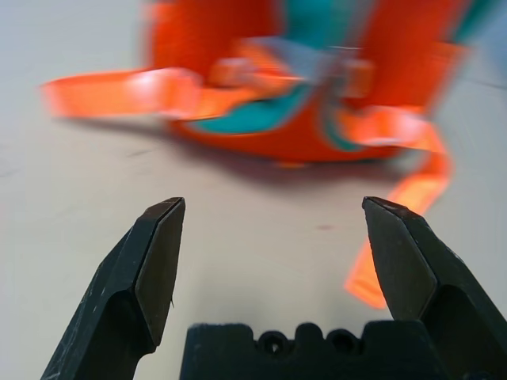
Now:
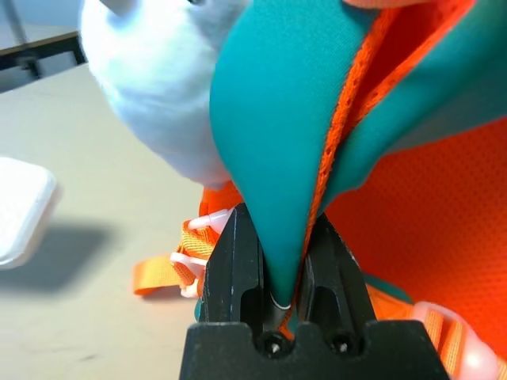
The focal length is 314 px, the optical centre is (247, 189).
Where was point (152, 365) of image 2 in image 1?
[60, 168]
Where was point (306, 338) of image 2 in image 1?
on the gripper
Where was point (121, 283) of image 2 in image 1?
[23, 105]
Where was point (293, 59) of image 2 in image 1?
out of view
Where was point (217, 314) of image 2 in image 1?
on the gripper
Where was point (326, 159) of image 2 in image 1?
out of view
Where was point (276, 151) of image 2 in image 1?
out of view
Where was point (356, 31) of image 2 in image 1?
out of view
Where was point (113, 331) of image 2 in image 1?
[16, 142]
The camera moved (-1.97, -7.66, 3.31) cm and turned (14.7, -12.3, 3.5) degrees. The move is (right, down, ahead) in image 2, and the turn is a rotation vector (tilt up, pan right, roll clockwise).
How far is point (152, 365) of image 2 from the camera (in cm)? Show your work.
Same point in image 1: (60, 168)
Lens distortion: small
With the camera's turn undone = (60, 168) rotated by (-14.7, 12.3, -3.5) degrees = (141, 256)
Parallax in y = 256 - 365 = -109 px
Pixels from centre = 256 - 189 = 67 px
Depth = (focal length × move down - pixels from centre × move ahead) / parallax = (314 × (-7.66) - 67 × 3.31) / (-109) = (-2405.24 - 221.77) / (-109) = -2627.01 / (-109) = 24.1 cm
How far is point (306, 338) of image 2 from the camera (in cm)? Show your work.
Same point in image 1: it moves with the camera, so can't triangulate
Depth by eye ≈ 6.3 cm
